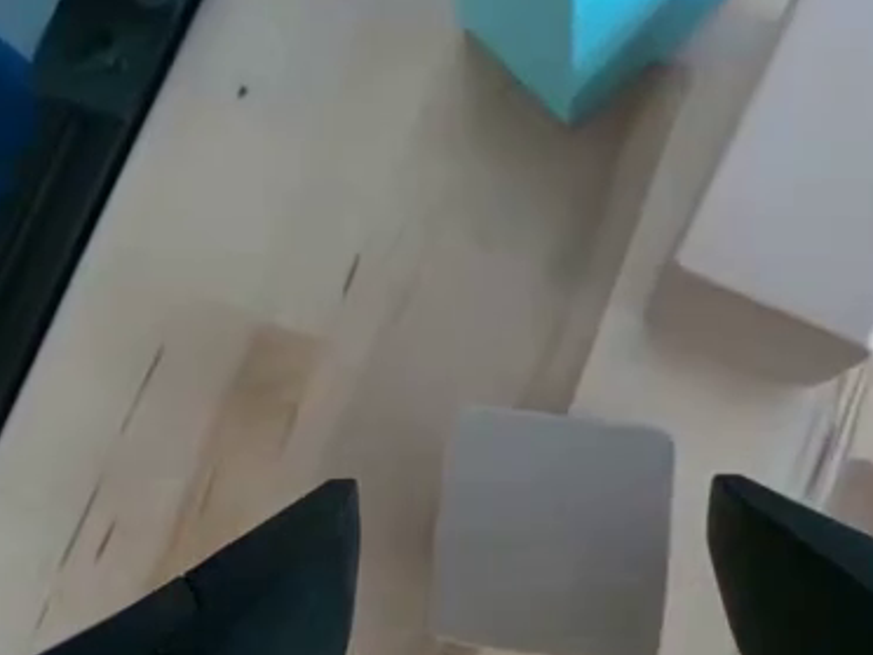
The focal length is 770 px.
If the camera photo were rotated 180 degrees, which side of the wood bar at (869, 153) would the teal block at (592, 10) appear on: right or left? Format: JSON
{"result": "right"}
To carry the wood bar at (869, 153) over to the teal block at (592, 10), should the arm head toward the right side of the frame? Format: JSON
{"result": "no"}
